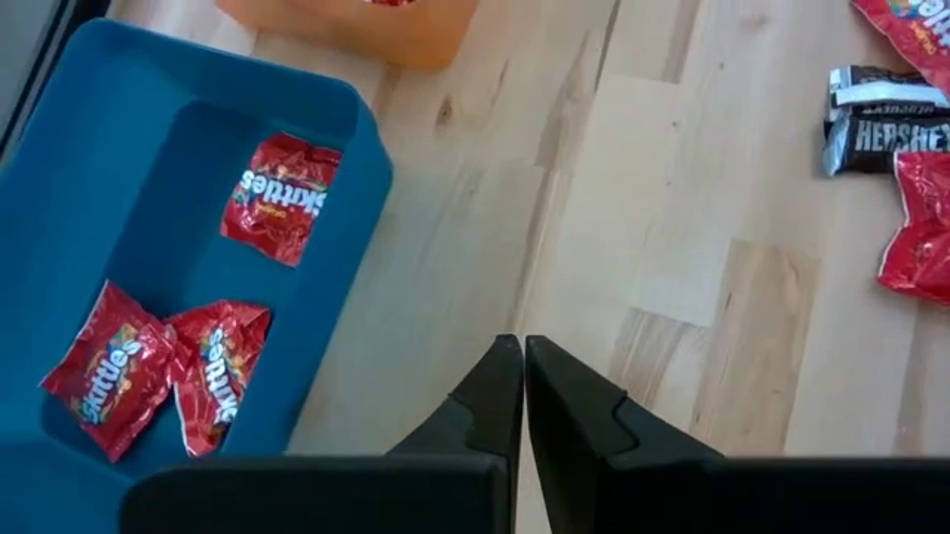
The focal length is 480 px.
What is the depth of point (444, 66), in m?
0.292
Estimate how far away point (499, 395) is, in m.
0.075
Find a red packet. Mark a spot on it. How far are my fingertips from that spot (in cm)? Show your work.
Where the fingertips would meet: pixel (523, 355), depth ≈ 11.0 cm
Red packet: pixel (107, 378), depth ≈ 28.1 cm
Forward = object depth - fingertip depth = 28.1 - 11.0 = 17.1 cm
Right of the fingertips ≈ -23.0 cm
Down from the fingertips ≈ 4.5 cm
Distance = √(forward² + right² + down²) = √(17.1² + (-23.0)² + 4.5²) = 29.0 cm
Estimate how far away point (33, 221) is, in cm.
26.8
